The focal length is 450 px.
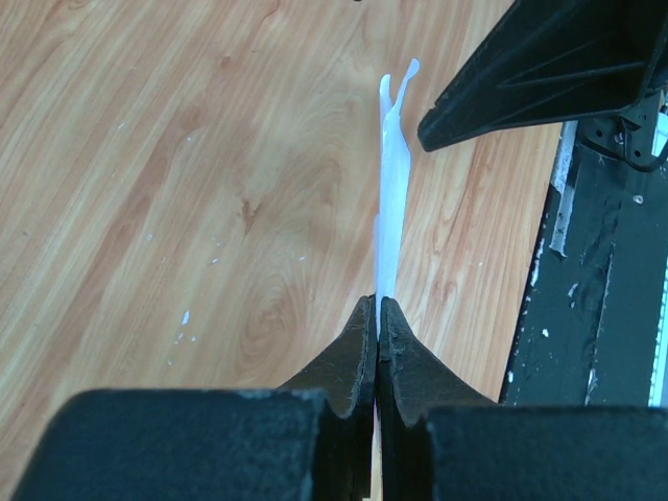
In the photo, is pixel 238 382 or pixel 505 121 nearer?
pixel 505 121

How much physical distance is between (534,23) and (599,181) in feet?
0.924

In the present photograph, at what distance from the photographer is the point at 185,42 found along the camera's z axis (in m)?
0.319

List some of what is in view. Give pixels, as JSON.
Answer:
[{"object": "filter", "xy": [389, 199]}]

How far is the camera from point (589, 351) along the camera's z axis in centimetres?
31.7

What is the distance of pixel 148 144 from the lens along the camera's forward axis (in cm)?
29.8

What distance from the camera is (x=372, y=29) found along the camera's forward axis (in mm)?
350

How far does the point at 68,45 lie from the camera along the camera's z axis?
304 mm

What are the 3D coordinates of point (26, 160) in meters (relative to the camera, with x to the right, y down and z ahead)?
(-0.179, -0.053, 0.283)

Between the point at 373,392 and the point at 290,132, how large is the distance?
0.866 ft

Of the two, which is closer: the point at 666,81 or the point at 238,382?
the point at 238,382

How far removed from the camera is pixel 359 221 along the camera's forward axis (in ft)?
1.026

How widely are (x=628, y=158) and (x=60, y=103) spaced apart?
42.4cm

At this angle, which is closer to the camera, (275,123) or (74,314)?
(74,314)

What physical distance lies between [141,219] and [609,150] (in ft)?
1.189

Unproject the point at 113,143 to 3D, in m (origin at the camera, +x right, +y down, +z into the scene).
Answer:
(-0.136, -0.066, 0.294)

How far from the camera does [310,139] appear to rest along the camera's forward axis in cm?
32.0

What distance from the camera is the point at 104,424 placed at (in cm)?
3.3
